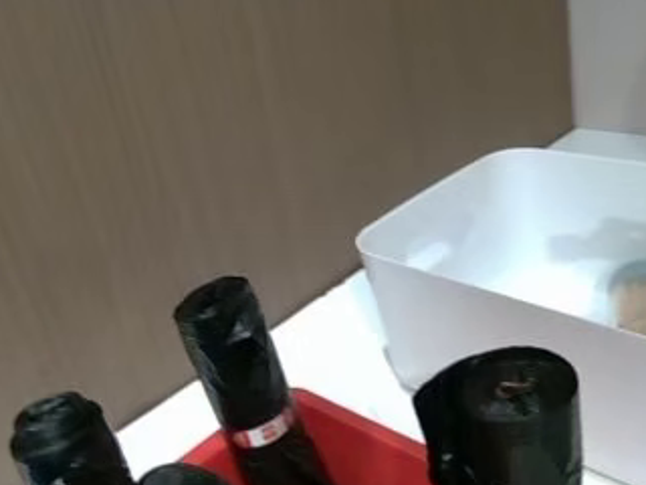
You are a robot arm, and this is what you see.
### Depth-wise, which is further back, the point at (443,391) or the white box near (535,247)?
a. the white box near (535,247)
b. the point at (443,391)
a. the white box near (535,247)

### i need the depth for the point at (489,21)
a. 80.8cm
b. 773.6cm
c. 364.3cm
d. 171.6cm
a. 80.8cm

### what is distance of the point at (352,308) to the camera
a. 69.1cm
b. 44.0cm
a. 69.1cm

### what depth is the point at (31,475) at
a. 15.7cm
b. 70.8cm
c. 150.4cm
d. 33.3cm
d. 33.3cm

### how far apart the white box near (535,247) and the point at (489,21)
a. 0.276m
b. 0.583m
a. 0.276m

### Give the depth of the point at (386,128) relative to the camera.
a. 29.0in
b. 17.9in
a. 29.0in

